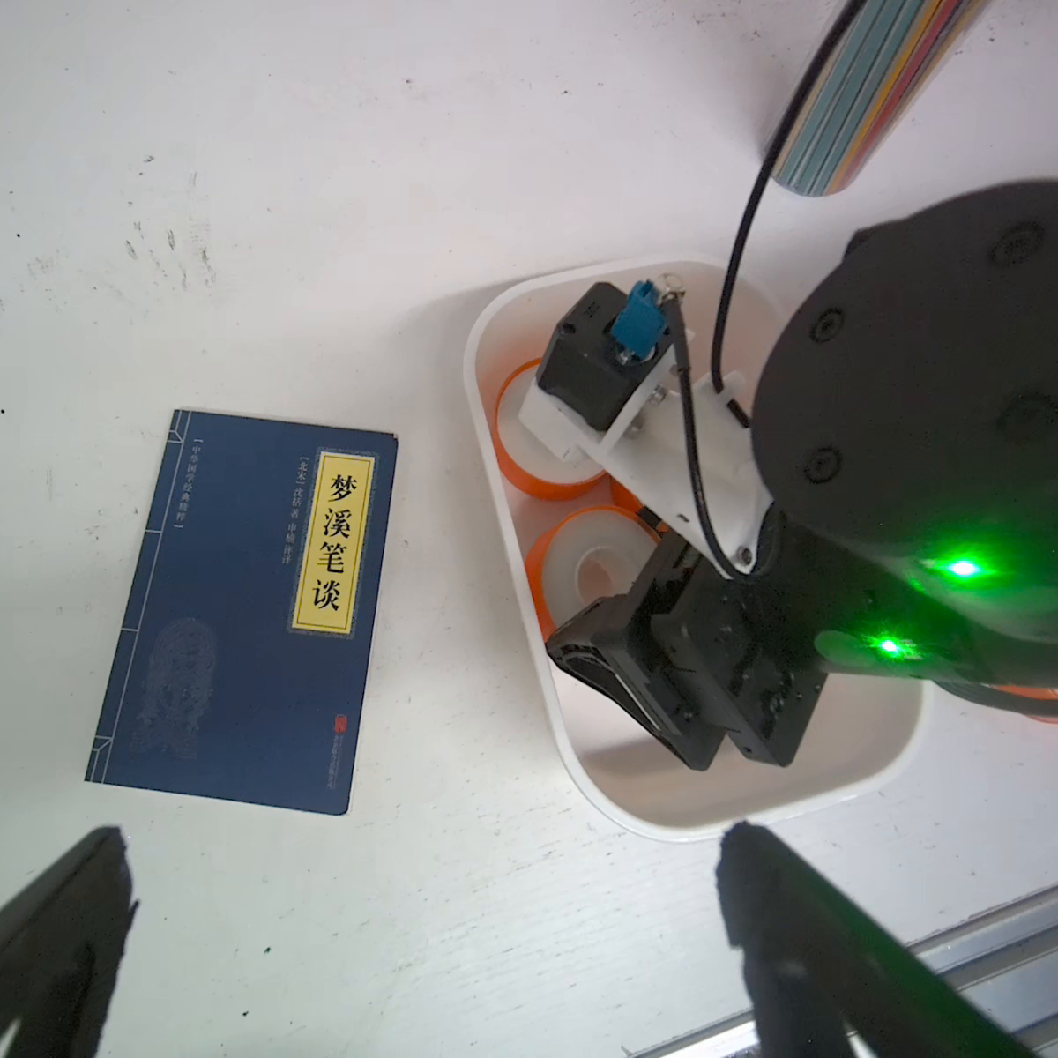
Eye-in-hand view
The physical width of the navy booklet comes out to 5.0 inches.
